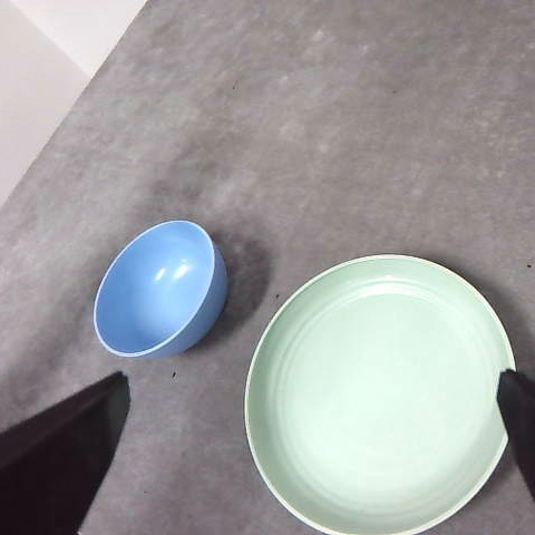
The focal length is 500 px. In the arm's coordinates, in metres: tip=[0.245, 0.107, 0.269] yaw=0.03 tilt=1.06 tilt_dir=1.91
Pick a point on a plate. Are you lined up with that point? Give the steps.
Plate: pixel (378, 390)
Spot straight below the gripper: (505, 524)
Offset right in the image ~ -0.069 m
Offset up in the image ~ 0.091 m
Image right, in the arm's axes = (cos(yaw), sin(yaw)) = (cos(0.03), sin(0.03)) = (1.000, 0.030)
Image up, in the arm's axes = (-sin(yaw), cos(yaw)) = (-0.030, 1.000)
Move = offset right * image right + offset up * image up = -0.069 * (1.000, 0.030) + 0.091 * (-0.030, 1.000) = (-0.072, 0.089) m
Target = tip + move = (0.245, 0.107) + (-0.072, 0.089) = (0.173, 0.196) m
Length of the move = sqrt((-0.072)**2 + 0.089**2) = 0.114 m
Lined up (within 0.02 m)? 0.114 >= 0.02, so no
